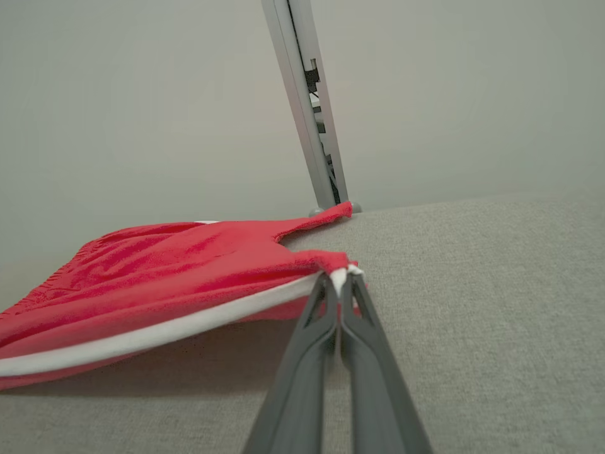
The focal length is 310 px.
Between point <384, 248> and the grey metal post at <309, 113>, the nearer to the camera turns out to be point <384, 248>.
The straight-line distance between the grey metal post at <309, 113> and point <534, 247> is 41 centimetres.
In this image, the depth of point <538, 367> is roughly 15 centimetres.
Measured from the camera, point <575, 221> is 24 centimetres away.
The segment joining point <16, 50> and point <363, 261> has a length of 70 centimetres.
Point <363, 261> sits 26 centimetres from the camera.
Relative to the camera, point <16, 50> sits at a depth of 55 centimetres.
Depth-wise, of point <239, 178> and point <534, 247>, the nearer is point <534, 247>.
